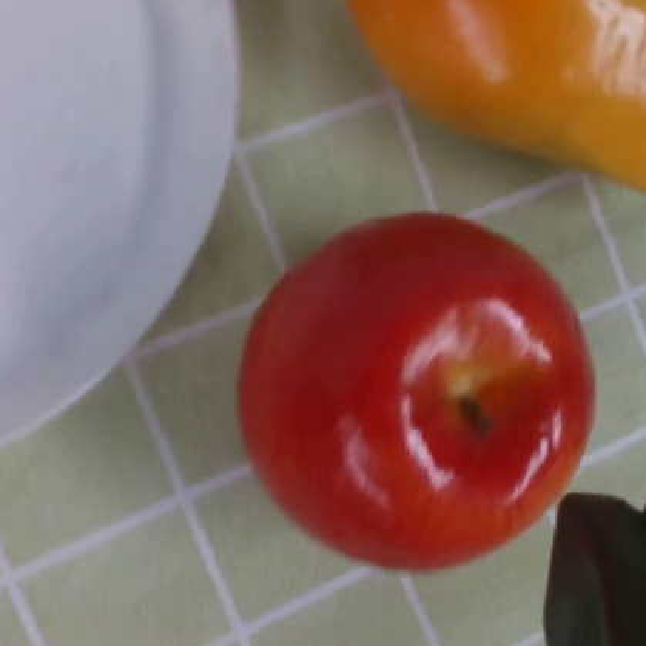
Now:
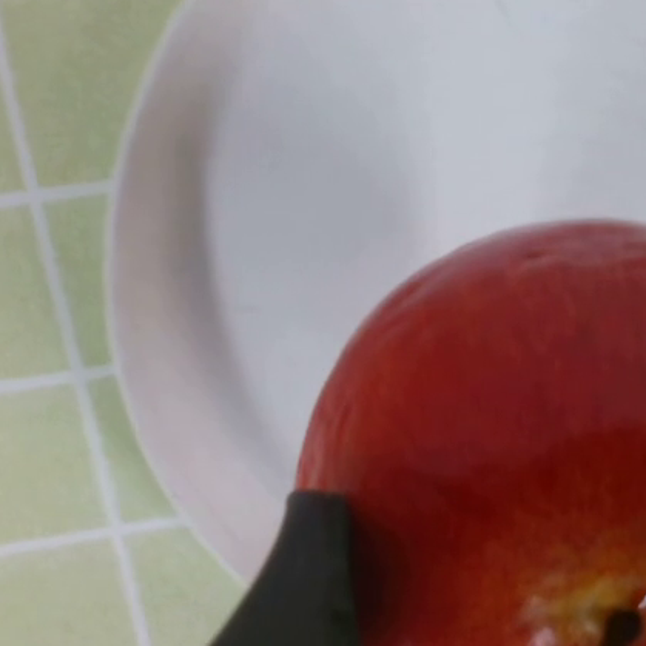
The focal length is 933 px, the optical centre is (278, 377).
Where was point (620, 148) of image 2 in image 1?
out of view
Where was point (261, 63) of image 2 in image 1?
out of view
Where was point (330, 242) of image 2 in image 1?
out of view
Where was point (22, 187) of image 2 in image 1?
out of view
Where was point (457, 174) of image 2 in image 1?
out of view
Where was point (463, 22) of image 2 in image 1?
out of view
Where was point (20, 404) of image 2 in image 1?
out of view
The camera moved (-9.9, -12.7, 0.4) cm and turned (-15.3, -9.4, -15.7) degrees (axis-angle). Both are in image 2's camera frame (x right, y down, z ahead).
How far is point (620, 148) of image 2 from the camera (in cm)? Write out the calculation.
Same point in image 1: out of view, so can't triangulate
Depth: about 19.7 cm
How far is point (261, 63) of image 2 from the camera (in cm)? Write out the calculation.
Same point in image 1: out of view, so can't triangulate
Depth: about 18.7 cm
